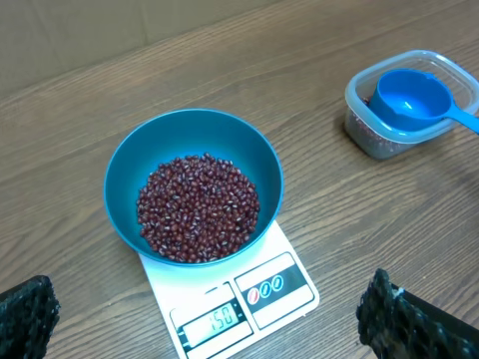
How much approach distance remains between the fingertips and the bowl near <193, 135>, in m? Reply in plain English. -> For the fingertips to be even with the bowl near <193, 135>, the arm must advance 0.281 meters.
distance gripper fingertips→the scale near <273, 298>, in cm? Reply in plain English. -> Straight-line range from the fingertips to the scale near <273, 298>: 25.9 centimeters.
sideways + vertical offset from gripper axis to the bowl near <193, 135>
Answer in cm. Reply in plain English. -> To line the gripper up with the bowl near <193, 135> in its own frame, it should move 2.4 centimeters left and 4.3 centimeters down.
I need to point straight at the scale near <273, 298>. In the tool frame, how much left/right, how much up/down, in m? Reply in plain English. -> The sideways and vertical offset from the gripper's axis to the scale near <273, 298> is 0.061 meters right and 0.182 meters down.
